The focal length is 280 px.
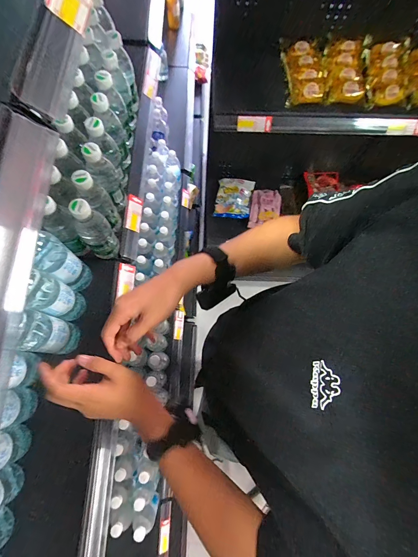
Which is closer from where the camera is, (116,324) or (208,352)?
(116,324)

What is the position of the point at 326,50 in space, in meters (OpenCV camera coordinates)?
(0.310, -0.605, 0.746)

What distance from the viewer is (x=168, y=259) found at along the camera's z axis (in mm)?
1099

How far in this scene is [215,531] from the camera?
35.1 centimetres

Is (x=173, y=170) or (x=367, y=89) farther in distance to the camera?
(x=173, y=170)

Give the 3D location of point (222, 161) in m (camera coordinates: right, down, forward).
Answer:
(0.063, -0.554, 1.315)

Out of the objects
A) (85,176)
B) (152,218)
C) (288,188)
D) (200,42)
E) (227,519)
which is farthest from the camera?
(200,42)

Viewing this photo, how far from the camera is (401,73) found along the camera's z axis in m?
0.756

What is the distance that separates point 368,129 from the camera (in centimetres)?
77.0

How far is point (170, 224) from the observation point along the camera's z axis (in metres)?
1.097

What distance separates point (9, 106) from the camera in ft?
0.830

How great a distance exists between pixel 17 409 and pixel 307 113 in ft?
3.018

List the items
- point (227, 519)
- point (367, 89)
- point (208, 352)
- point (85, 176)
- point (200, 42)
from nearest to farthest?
point (227, 519) → point (85, 176) → point (208, 352) → point (367, 89) → point (200, 42)

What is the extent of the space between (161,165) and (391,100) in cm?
77.0

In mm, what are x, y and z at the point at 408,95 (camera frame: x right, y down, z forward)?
(521, -480, 740)

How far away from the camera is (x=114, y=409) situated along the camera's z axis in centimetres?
38.0

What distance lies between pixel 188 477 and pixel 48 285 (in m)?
0.355

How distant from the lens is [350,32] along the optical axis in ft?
2.745

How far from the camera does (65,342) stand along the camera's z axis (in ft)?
1.636

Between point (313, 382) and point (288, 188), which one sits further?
point (288, 188)

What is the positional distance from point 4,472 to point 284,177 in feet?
4.585

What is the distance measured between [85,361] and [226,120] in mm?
694

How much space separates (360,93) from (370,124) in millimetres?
82
